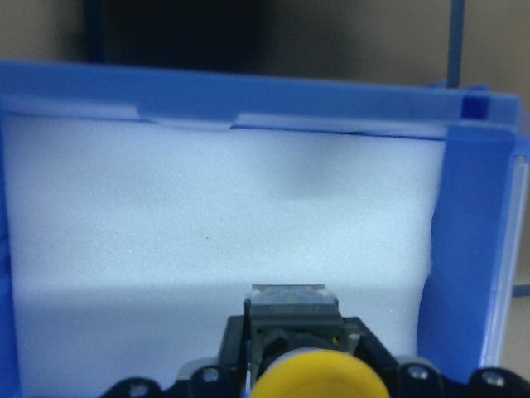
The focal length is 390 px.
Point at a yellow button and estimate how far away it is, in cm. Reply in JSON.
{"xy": [325, 373], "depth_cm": 10.8}
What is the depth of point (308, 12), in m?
0.25
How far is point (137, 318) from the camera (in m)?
0.25
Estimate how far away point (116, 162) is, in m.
0.23
